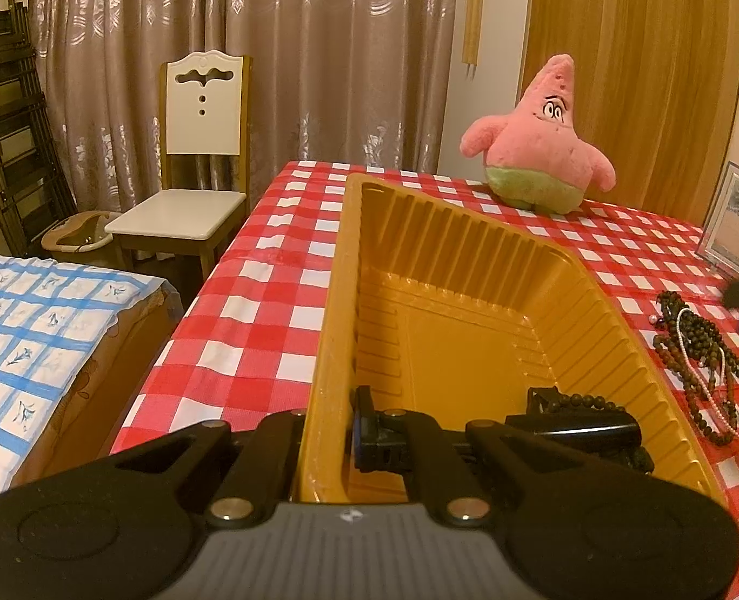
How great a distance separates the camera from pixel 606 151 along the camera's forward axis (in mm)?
578

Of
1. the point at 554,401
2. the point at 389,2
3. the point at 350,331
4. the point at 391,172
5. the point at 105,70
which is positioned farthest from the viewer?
the point at 105,70

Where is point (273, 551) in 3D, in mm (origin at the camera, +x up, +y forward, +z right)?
(-37, 49, -14)

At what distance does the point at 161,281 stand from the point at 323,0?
1.080 metres

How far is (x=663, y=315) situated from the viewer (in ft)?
1.155

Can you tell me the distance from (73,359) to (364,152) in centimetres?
118.1

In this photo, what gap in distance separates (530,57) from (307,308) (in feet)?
1.707

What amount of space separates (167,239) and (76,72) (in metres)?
1.029

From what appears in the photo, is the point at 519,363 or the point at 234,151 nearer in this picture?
the point at 519,363

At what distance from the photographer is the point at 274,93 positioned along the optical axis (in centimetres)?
128.9

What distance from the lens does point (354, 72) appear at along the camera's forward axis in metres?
1.266

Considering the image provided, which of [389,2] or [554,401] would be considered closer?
[554,401]

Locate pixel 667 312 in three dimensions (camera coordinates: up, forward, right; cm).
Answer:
(-1.4, 34.8, 32.3)

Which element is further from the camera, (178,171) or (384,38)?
(178,171)

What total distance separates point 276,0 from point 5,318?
1291mm

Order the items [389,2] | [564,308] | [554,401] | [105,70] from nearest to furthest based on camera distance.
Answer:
1. [554,401]
2. [564,308]
3. [389,2]
4. [105,70]

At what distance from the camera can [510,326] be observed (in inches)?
12.26

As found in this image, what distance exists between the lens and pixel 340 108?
1.343 meters

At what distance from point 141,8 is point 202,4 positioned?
0.298 metres

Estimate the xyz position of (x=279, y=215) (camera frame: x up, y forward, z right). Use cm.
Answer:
(9.4, 43.7, -10.1)

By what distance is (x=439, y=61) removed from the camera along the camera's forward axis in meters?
1.190

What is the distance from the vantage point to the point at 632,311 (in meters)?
0.355

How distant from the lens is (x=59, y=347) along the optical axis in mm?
573
